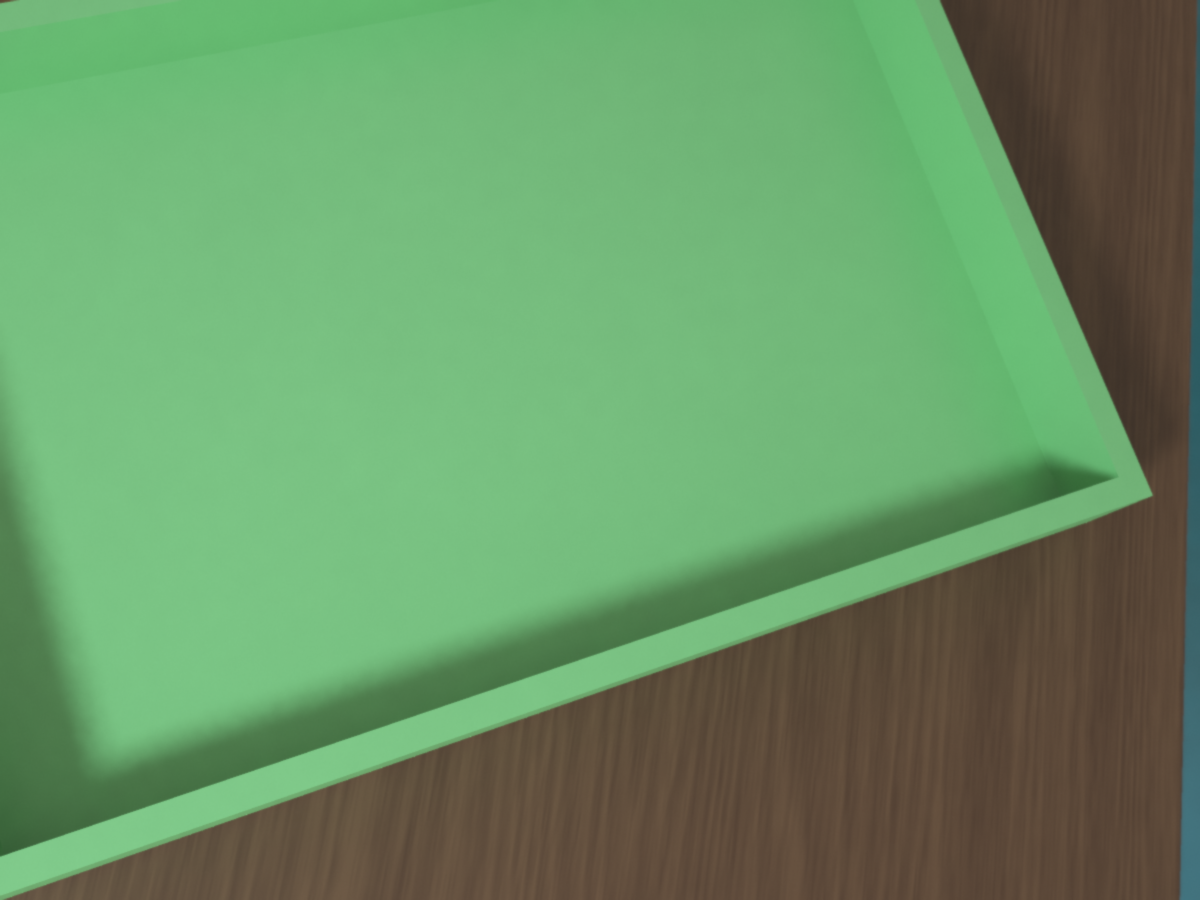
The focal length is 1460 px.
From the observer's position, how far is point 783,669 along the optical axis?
37.4 cm

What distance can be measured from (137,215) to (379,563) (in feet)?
0.35

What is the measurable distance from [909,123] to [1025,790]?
0.619 ft

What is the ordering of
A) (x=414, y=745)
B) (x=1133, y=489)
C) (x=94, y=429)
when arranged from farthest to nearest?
(x=1133, y=489)
(x=94, y=429)
(x=414, y=745)

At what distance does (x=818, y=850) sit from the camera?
363mm

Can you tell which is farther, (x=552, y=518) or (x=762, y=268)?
(x=762, y=268)

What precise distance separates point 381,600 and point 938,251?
18.6 centimetres

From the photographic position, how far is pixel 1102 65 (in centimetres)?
45.0

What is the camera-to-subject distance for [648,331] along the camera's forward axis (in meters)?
0.39

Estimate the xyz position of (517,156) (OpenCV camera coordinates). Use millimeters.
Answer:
(-22, -79, 390)

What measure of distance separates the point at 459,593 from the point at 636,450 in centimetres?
6.0

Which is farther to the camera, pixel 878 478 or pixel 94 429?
pixel 878 478

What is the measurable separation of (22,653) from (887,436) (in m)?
0.22

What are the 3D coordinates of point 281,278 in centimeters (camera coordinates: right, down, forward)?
(-8.0, -4.3, 36.6)

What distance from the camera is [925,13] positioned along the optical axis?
400 millimetres

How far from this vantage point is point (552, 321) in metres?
0.38

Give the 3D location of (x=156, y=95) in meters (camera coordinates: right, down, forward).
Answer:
(-0.113, -0.090, 0.371)

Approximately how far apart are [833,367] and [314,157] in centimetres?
14.9

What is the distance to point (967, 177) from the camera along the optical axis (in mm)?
401

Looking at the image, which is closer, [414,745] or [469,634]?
[414,745]

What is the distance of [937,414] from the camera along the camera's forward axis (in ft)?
1.31

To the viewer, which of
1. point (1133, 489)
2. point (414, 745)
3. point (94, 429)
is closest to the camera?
point (414, 745)

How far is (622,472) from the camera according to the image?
1.224 feet
